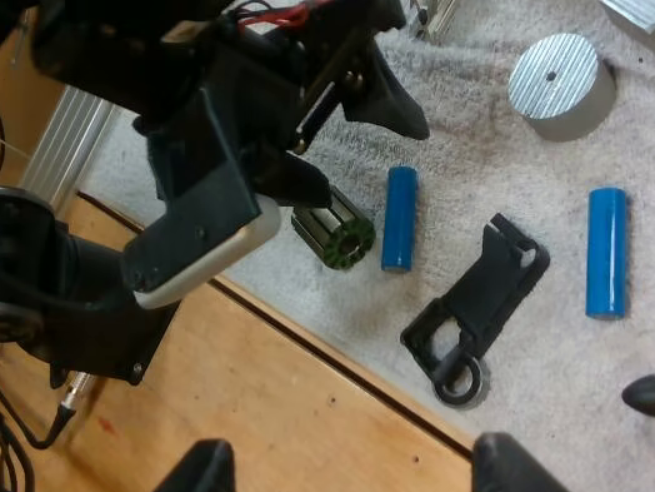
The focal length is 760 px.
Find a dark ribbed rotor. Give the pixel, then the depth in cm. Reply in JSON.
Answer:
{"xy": [333, 235], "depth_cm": 46.8}

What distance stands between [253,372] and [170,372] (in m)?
0.087

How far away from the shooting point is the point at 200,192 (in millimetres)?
323

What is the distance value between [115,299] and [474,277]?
269 mm

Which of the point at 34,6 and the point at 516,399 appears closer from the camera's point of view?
the point at 34,6

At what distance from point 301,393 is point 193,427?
0.333 feet

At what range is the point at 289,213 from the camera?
1.784 feet

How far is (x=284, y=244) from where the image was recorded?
1.766 feet

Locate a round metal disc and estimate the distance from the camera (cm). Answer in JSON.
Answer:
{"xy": [561, 78], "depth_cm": 41.0}

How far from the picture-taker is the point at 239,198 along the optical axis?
1.018 ft

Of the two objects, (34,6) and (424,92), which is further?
(424,92)

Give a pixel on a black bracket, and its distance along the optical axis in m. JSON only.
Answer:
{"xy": [475, 311], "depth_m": 0.414}

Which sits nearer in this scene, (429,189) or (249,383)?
(429,189)

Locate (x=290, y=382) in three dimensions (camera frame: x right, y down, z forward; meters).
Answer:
(-0.024, 0.090, 0.497)

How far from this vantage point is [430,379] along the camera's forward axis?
411 millimetres

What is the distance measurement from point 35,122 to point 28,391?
2.101 feet

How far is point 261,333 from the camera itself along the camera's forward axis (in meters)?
0.527

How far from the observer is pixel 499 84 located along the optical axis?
467mm

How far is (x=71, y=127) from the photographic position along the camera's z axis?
74.2 centimetres

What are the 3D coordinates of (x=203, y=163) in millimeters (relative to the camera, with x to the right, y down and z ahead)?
(-53, -35, 323)
